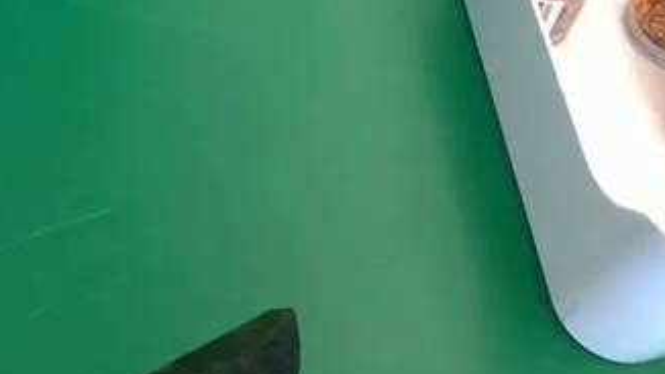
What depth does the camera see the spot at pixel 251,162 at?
Around 0.224 meters
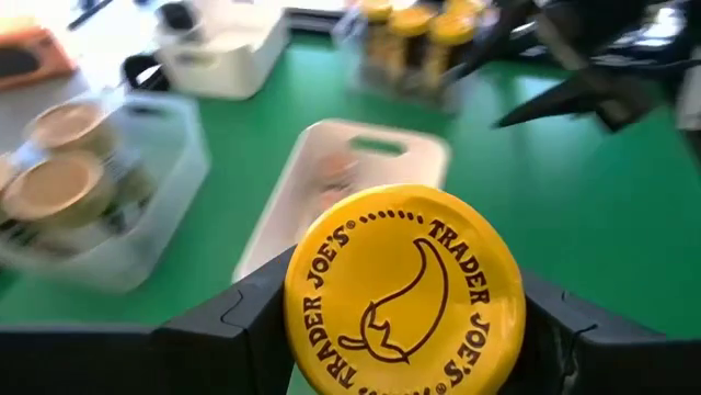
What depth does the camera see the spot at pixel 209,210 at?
Around 0.385 meters
